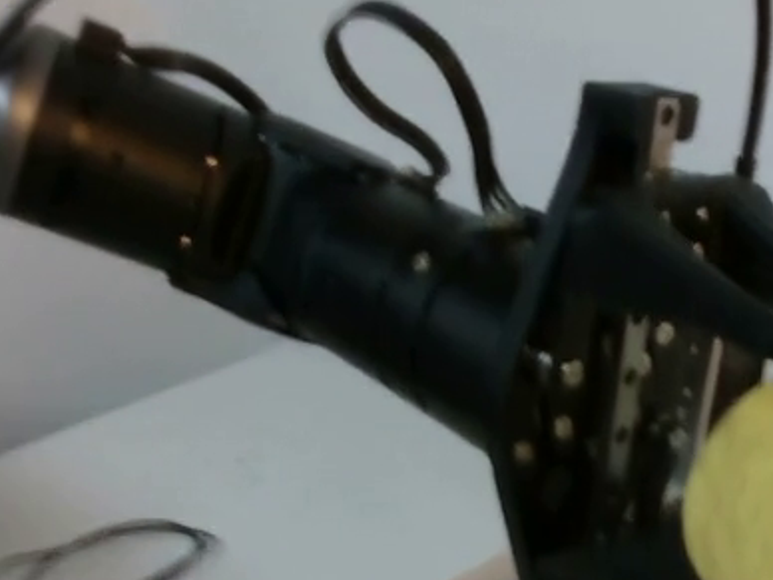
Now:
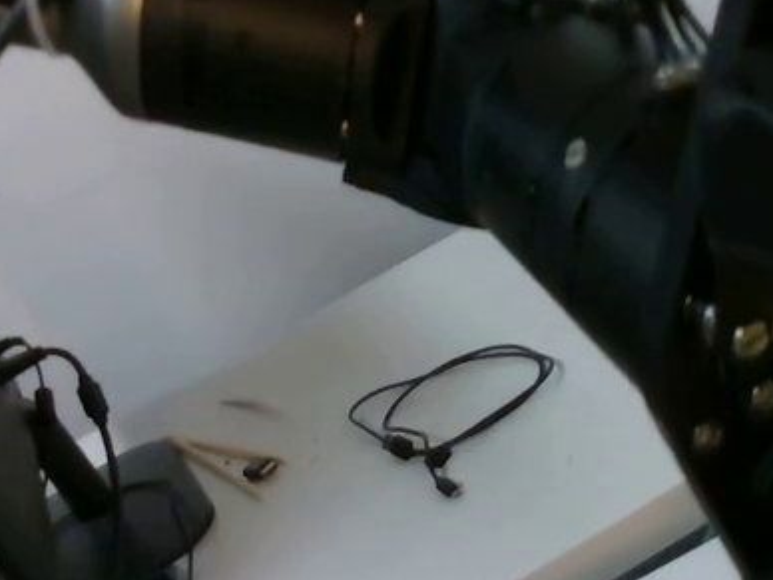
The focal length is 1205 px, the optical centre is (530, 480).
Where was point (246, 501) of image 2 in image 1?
out of view
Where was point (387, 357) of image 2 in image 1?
[21, 530]
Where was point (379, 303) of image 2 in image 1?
[8, 480]
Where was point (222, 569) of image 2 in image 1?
out of view
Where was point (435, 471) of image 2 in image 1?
out of view
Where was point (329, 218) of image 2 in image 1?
out of view
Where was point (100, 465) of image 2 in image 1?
out of view
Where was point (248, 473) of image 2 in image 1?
out of view
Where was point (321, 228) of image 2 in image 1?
out of view
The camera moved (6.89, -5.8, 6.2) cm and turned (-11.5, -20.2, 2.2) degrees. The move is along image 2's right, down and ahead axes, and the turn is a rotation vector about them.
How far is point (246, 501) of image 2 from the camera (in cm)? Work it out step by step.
Same point in image 1: out of view, so can't triangulate
Depth ~ 89.0 cm
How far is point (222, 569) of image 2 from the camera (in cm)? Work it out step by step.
Same point in image 1: out of view, so can't triangulate
Depth ~ 82.1 cm
